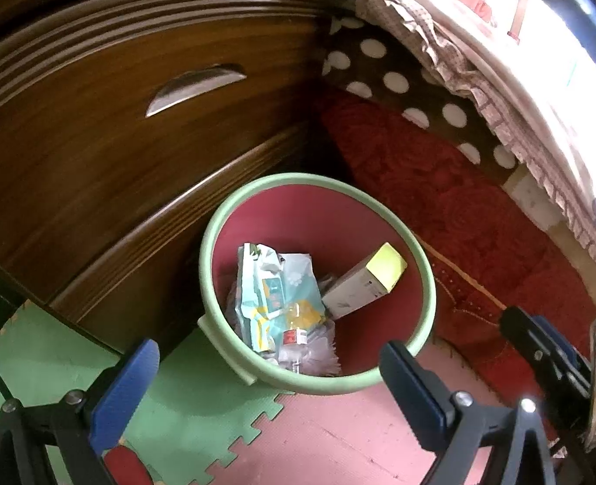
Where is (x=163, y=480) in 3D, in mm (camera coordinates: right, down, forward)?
(-216, 402, 273)

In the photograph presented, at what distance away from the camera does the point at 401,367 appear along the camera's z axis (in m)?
0.090

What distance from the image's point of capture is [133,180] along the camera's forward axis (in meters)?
0.173

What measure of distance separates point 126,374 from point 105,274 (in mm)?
164

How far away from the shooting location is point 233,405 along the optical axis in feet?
1.257

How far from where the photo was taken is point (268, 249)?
1.101 ft

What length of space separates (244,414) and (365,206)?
37.9 cm

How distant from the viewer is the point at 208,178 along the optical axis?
10.03 inches

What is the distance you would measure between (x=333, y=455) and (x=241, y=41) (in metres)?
0.580

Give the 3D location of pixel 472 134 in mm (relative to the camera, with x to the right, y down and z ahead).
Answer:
(211, -132, 252)

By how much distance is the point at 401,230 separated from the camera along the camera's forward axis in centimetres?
32.1

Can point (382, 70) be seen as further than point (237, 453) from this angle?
No

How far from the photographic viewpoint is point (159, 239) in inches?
9.28

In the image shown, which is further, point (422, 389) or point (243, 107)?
point (243, 107)

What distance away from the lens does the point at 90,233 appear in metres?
0.157

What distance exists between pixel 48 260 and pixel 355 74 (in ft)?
1.232

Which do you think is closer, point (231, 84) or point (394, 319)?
point (231, 84)
